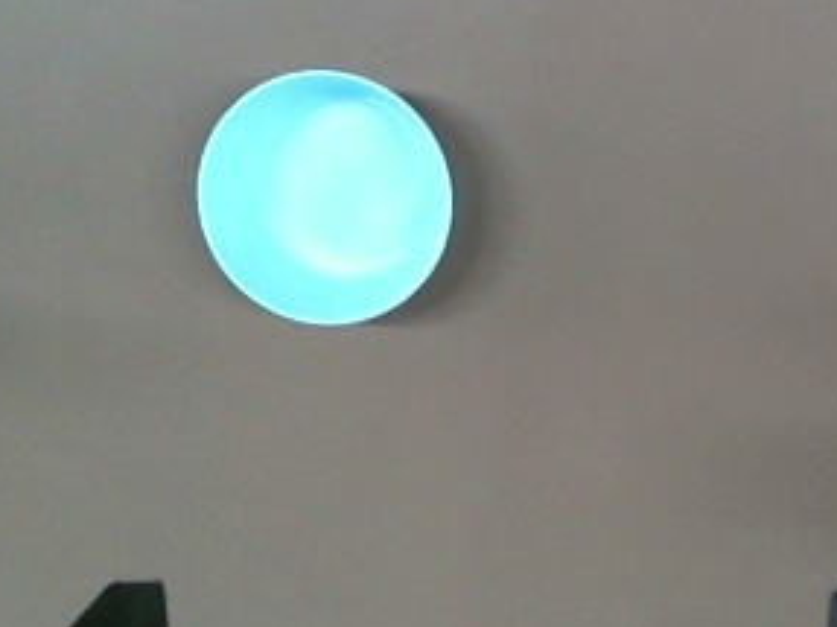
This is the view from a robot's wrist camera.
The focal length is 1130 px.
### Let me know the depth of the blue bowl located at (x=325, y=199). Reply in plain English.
Depth: 560 mm.

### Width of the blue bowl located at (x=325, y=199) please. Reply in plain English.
I'd say 122 mm.

